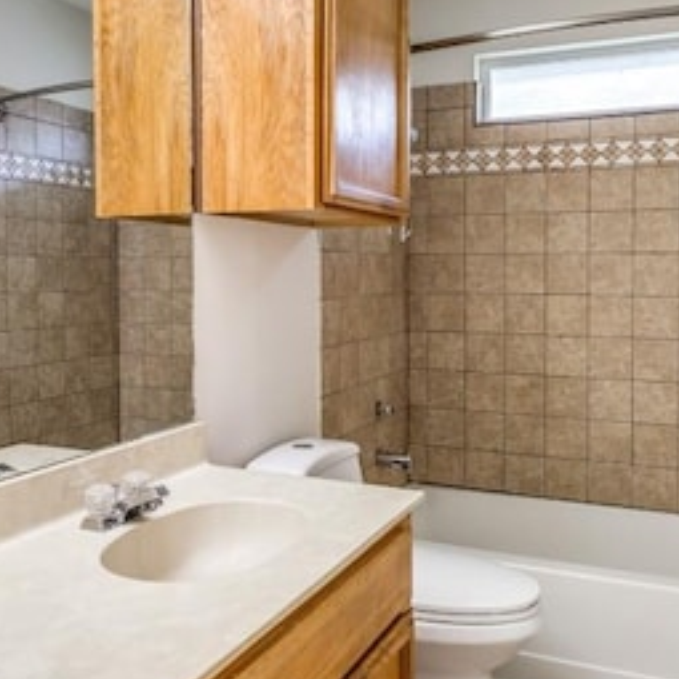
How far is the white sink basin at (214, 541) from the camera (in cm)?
167.2
